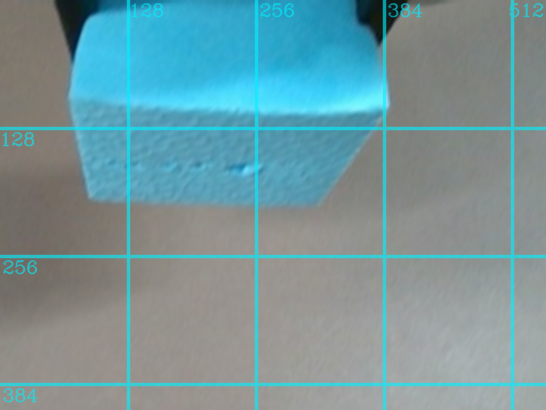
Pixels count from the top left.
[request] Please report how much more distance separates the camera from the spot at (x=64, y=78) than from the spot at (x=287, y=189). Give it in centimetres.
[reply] ~14.1 centimetres
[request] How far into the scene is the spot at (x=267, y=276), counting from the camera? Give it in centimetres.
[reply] ~30.2 centimetres
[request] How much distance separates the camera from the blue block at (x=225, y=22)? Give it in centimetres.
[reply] ~13.5 centimetres
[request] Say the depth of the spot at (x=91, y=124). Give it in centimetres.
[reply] ~13.5 centimetres
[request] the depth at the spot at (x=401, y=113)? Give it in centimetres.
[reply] ~33.7 centimetres
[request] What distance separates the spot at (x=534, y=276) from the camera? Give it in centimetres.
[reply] ~32.2 centimetres
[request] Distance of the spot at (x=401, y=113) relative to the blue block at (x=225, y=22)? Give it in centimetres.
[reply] ~21.3 centimetres
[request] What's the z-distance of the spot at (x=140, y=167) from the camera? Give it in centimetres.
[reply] ~15.7 centimetres
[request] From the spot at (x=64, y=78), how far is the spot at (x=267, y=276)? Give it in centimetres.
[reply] ~12.7 centimetres
